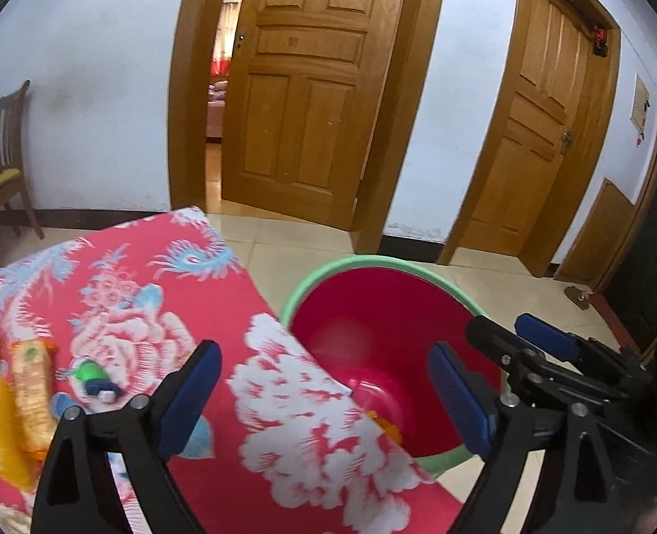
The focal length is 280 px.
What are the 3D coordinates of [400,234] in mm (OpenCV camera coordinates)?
(346, -155, 1289)

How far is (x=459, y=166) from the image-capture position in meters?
1.084

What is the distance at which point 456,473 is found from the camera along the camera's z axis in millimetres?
559

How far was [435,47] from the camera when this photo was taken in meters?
0.753

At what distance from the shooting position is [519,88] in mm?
989

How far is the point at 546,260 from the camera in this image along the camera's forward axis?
4.830 ft

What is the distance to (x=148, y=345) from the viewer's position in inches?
6.62

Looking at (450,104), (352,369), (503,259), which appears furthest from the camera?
(503,259)

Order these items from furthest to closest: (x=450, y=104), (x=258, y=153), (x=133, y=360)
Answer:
(x=258, y=153), (x=450, y=104), (x=133, y=360)

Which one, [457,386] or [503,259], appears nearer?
[457,386]

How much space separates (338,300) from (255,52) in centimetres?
134.7

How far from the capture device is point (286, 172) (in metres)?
1.374

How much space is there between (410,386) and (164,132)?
1185 millimetres

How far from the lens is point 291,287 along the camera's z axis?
1070 millimetres

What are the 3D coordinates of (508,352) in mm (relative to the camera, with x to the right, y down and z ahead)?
(90, 43, 112)

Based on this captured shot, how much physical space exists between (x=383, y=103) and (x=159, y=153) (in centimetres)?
97.9

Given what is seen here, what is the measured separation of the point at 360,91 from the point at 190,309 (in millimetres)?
1216

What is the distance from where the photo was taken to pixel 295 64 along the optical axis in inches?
41.01

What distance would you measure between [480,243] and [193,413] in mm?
1854

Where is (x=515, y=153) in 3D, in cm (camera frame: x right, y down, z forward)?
(108.6, -66.0, 123.6)

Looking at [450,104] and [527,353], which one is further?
[450,104]

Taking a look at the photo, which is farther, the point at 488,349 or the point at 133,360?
the point at 133,360

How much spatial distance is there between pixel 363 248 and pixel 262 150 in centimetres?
72.9
